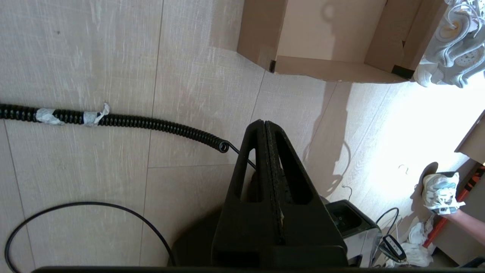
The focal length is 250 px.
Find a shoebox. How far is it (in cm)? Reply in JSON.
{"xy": [330, 40], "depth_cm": 51.2}
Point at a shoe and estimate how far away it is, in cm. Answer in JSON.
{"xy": [440, 183], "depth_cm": 100.8}
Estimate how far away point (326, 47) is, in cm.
51.8
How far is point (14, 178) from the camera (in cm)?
41.3
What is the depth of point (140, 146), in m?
0.47
